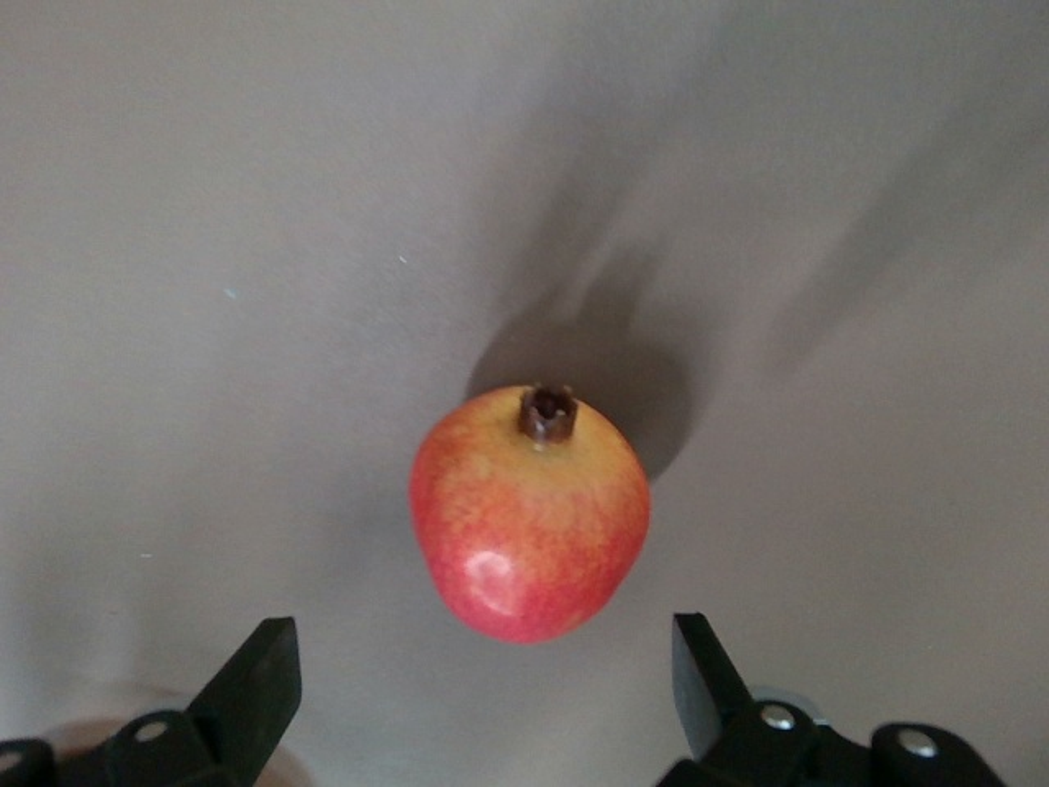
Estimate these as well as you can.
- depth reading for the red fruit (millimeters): 173
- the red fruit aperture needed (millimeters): 68
